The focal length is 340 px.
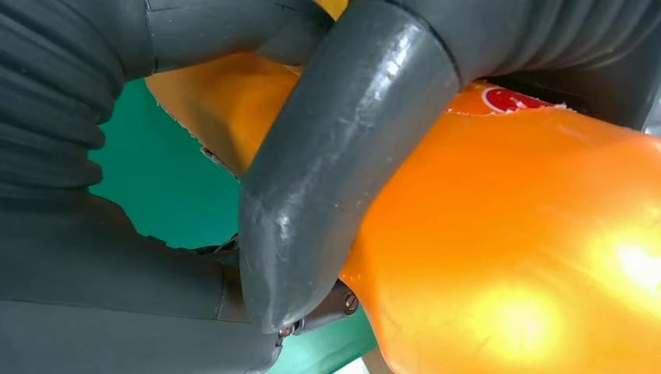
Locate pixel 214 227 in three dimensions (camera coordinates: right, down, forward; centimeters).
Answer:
(-11.0, 3.4, 32.2)

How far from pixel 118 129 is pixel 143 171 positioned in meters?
0.038

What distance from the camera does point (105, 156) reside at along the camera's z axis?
244 millimetres

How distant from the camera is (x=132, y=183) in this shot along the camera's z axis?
264mm

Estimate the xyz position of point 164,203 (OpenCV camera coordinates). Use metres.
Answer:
(-0.141, 0.011, 0.286)

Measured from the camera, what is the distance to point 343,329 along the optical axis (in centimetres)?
54.5

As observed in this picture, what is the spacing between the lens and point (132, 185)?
0.265 m

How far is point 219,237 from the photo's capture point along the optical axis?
331 millimetres

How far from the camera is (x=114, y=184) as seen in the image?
10.17 inches

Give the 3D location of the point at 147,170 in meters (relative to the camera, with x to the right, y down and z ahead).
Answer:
(-0.143, -0.017, 0.264)

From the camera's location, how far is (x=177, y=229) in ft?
1.004

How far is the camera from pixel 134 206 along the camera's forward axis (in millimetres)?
275

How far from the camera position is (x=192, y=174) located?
283 millimetres
